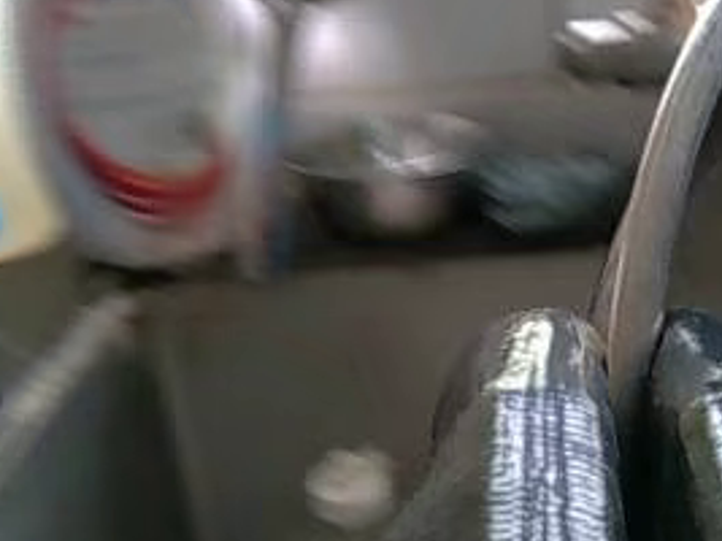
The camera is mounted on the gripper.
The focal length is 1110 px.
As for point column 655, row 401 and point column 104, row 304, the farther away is point column 104, row 304.
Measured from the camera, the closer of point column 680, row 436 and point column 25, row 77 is point column 680, row 436.
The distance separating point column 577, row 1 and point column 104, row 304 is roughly 0.230 meters.
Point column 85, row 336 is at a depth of 0.420 meters.
